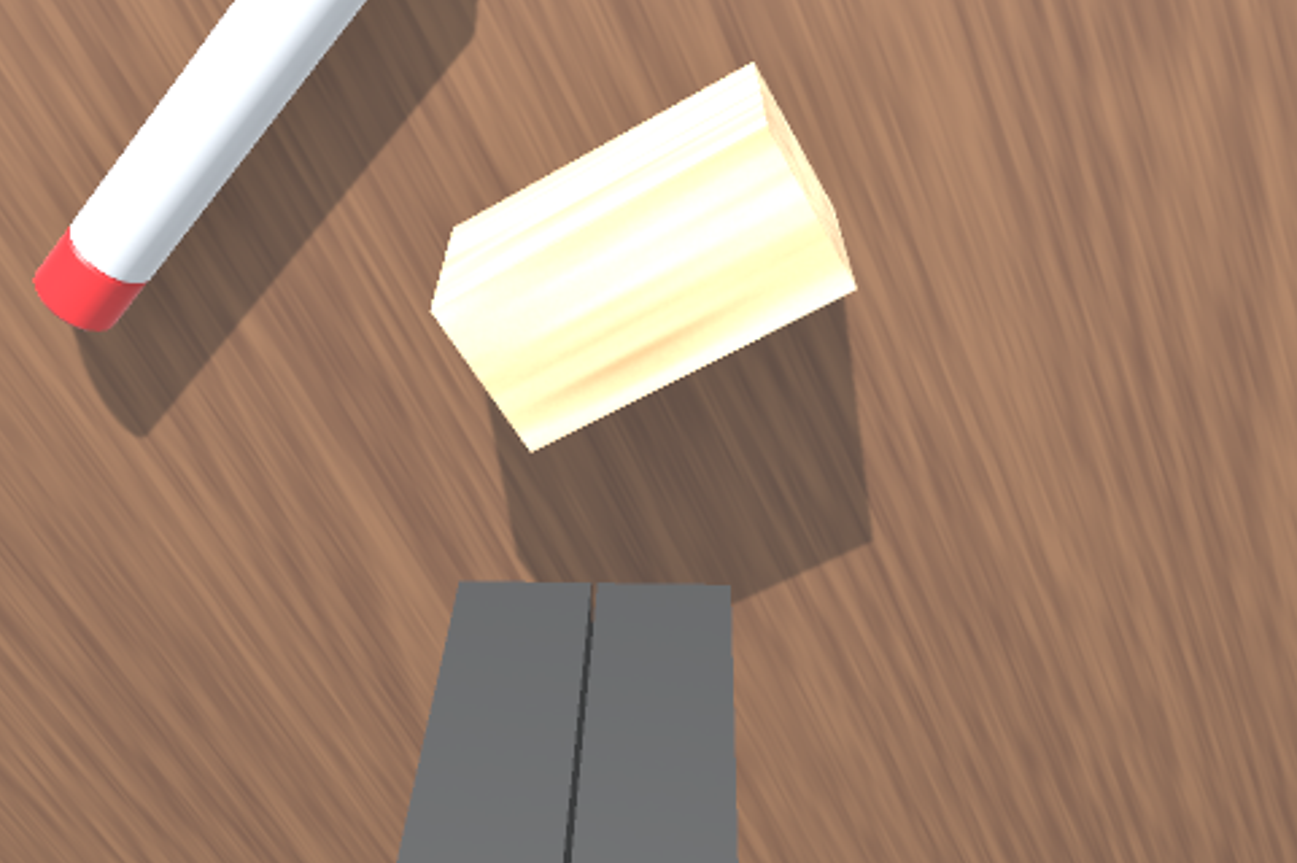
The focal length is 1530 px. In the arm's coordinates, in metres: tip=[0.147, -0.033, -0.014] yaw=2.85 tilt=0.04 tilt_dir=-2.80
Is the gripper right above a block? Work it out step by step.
Block: at (643, 260)
Spot straight below the gripper: (610, 319)
Gap right in the picture ≈ 0.005 m
Gap up in the picture ≈ 0.010 m
Picture right, in the arm's axes = (cos(yaw), sin(yaw)) = (cos(2.85), sin(2.85)) = (-0.958, 0.287)
Picture up, in the arm's axes = (-sin(yaw), cos(yaw)) = (-0.287, -0.958)
Move = gap right × picture right + gap up × picture up = 0.005 × (-0.958, 0.287) + 0.010 × (-0.287, -0.958) = (-0.008, -0.008) m
New position = tip + move = (0.147, -0.033) + (-0.008, -0.008) = (0.139, -0.041) m
Length of the move = √((-0.008)² + (-0.008)²) = 0.011 m
Lined up (within 0.02 m)? 0.011 < 0.02, so yes
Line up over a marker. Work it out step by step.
Marker: at (208, 122)
Spot straight below the gripper: (610, 319)
Gap right in the picture ≈ -0.062 m
Gap up in the picture ≈ 0.026 m
Picture right, in the arm's axes = (cos(yaw), sin(yaw)) = (cos(2.85), sin(2.85)) = (-0.958, 0.287)
Picture up, in the arm's axes = (-sin(yaw), cos(yaw)) = (-0.287, -0.958)
Move = gap right × picture right + gap up × picture up = -0.062 × (-0.958, 0.287) + 0.026 × (-0.287, -0.958) = (0.052, -0.043) m
New position = tip + move = (0.147, -0.033) + (0.052, -0.043) = (0.199, -0.076) m
Length of the move = √(0.052² + (-0.043)²) = 0.067 m
Lined up to begin with (within 0.02 m)? 0.067 ≥ 0.02, so no
